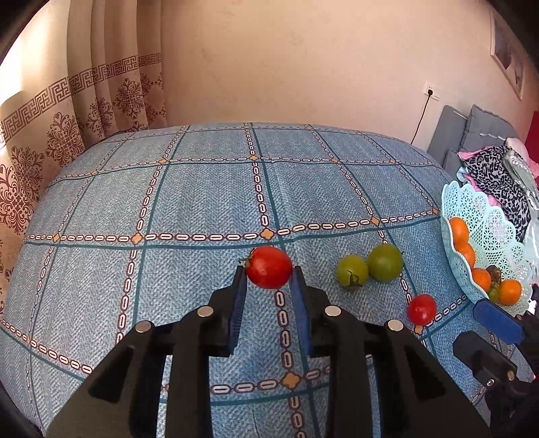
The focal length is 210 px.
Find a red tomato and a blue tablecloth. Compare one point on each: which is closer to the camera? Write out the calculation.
Red tomato: pixel (268, 267), depth ≈ 11.2 cm
Blue tablecloth: pixel (202, 202), depth ≈ 21.1 cm
Compare the depths: 11.2 < 21.1
Closer to the camera: red tomato
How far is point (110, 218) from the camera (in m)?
0.18
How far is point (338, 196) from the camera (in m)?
0.24
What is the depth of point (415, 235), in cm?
21.0
